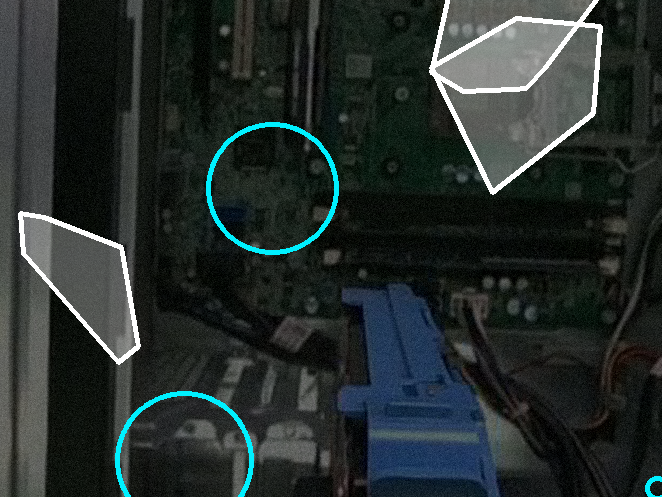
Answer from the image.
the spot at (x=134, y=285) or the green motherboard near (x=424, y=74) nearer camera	spot at (x=134, y=285)
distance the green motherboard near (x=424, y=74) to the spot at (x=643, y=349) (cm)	18
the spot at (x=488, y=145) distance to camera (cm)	44
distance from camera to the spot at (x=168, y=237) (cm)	44
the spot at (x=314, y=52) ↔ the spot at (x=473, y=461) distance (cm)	26
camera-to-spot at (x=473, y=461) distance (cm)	13
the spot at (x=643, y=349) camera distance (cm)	43
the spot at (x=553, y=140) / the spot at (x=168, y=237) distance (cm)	20
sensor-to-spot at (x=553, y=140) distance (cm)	43
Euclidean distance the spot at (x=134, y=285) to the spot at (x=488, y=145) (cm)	21
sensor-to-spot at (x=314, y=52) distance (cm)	36
